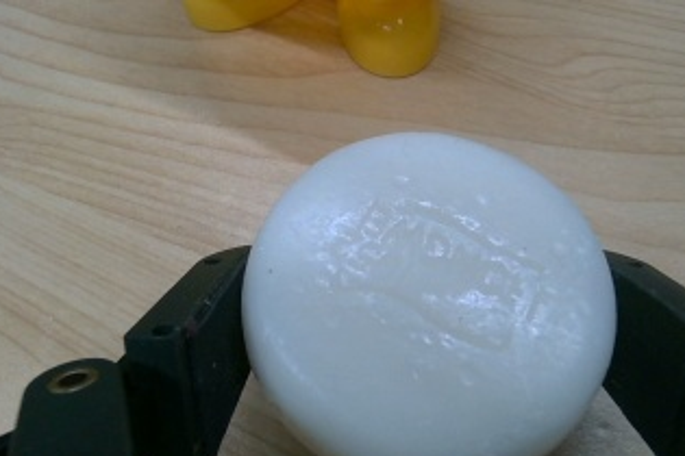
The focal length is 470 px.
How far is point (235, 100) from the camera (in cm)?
14.4
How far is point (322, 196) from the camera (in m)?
0.080
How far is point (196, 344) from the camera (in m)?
0.068
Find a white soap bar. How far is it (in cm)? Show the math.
Pixel: (431, 296)
Endpoints: (297, 182), (558, 443)
Apparent span = sqrt((558 - 297)^2 + (443 - 182)^2) = 369 px
Physical span: about 5.9 cm
Depth = focal length * physical span / apparent span = 470 * 5.9 / 369 = 7.5 cm
